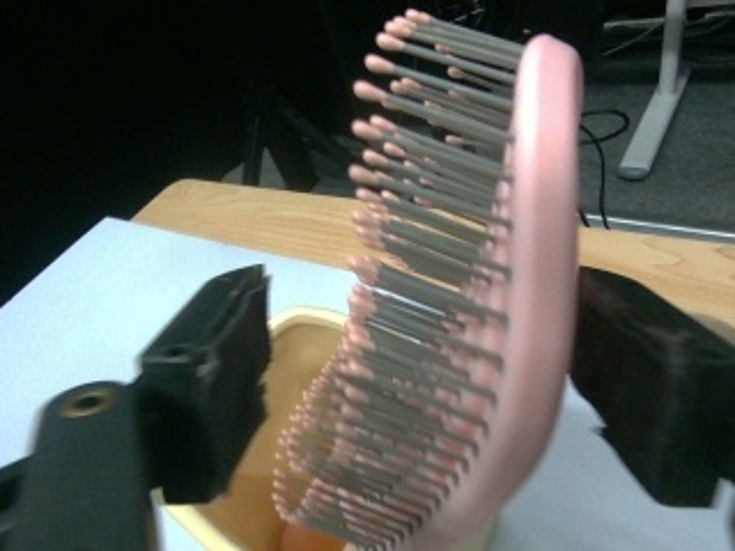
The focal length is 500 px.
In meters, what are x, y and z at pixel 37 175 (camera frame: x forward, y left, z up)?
(1.048, 0.698, 0.212)

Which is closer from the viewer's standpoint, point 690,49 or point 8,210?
point 8,210

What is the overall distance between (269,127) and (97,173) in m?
0.498

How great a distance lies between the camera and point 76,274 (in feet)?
1.552

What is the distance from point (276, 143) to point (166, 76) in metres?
0.350

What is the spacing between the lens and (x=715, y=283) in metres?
0.289

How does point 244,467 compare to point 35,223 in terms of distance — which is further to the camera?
point 35,223

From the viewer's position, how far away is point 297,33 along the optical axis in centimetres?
132.3

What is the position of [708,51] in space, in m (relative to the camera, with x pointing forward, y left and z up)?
(1.448, -0.997, 0.655)

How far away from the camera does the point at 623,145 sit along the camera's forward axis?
1.306 meters

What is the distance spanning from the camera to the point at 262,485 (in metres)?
0.205

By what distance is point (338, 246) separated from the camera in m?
0.412

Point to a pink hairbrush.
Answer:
(522, 285)

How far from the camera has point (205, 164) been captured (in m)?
1.413

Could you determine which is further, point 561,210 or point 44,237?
point 44,237

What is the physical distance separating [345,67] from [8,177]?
2.759 feet

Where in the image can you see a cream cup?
[306,345]

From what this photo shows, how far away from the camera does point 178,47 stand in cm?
127.8

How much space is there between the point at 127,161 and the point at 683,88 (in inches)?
58.32
